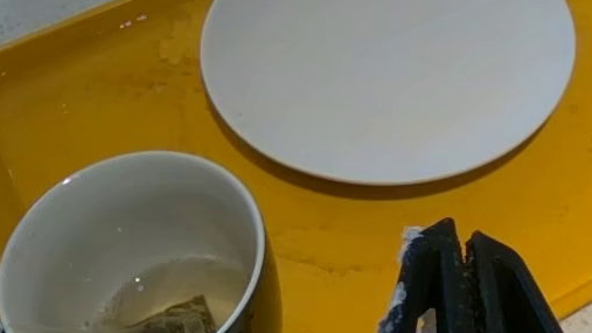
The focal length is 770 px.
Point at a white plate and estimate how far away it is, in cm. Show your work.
Pixel: (388, 40)
Endpoints: (201, 49), (573, 49)
Size in the image = 573 - 201 = 372 px
Real size ≈ 20.1 cm
Depth = focal length * real size / size in the image = 770 * 20.1 / 372 = 41.6 cm
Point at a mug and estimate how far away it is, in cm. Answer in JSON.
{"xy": [154, 209], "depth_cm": 29.3}
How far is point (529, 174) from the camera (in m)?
0.391
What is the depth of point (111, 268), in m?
0.303
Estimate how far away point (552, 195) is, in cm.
38.5
